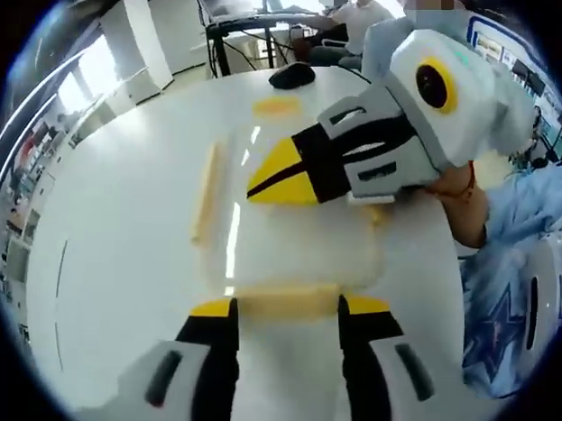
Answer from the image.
**How far apart, point to point, are the surface at (367, 123) and the surface at (227, 235)? (in cm) Round it. Tell me briefly.**
That's roughly 14 cm.

**How far away does the surface at (227, 235) sit from the point where this was shot? (in cm) Round it. Tell me briefly.**
Maybe 15 cm.

**Tell me the distance from the viewpoint to the surface at (367, 123). (in cm) Round it. Tell me briefly.**
I'd estimate 11 cm.

